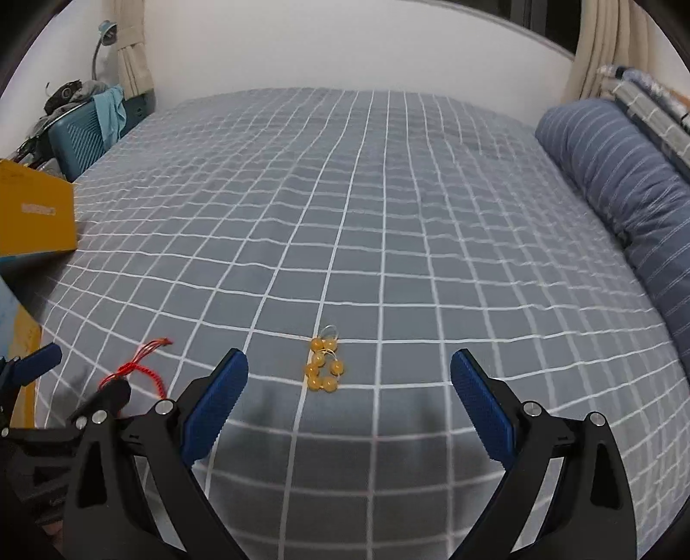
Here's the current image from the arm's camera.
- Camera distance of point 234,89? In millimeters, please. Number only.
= 721
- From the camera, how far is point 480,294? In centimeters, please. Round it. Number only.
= 24
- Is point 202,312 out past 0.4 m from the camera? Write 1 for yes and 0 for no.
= 0
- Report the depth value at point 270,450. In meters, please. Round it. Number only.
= 0.13
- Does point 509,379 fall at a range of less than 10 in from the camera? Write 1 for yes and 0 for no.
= 1
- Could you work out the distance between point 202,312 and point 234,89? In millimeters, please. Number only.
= 947
